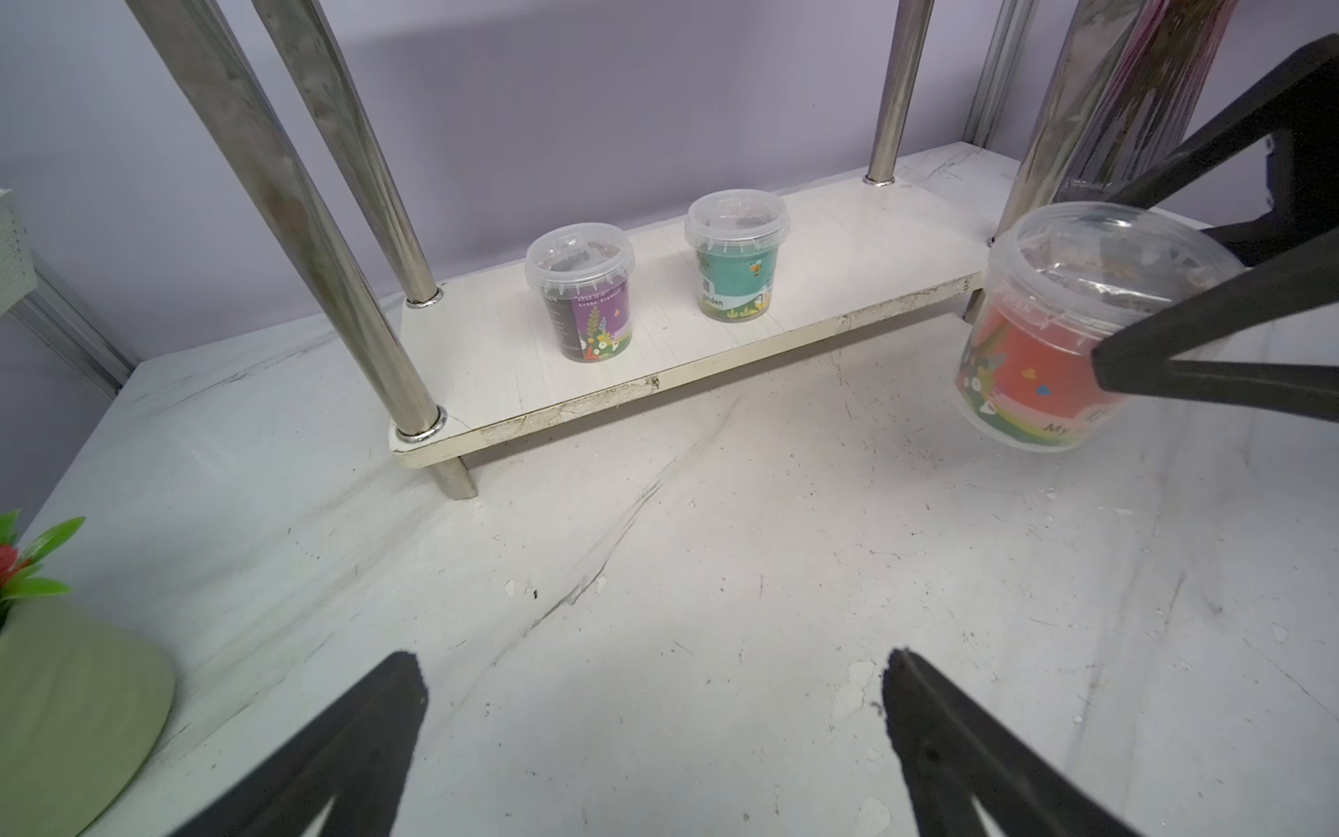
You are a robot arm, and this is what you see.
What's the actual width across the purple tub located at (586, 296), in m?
Close to 0.057 m.
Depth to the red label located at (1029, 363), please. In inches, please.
About 6.6 in.
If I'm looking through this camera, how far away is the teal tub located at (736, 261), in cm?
About 30.5 cm from the camera.
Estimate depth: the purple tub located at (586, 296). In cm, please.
Estimated at 28.4 cm.
